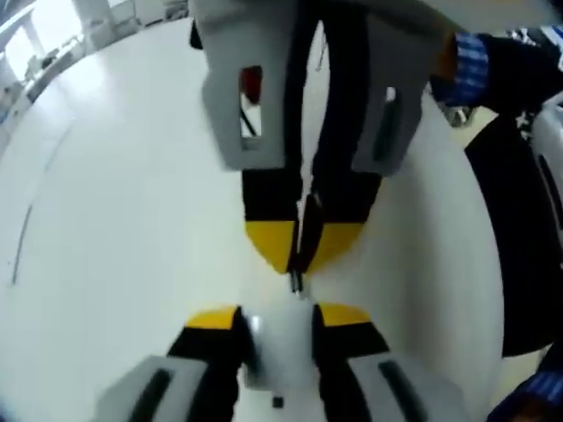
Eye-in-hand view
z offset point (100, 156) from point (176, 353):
0.125 m
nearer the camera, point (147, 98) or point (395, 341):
Point (395, 341)
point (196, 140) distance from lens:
0.186 m
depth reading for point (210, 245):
0.145 m
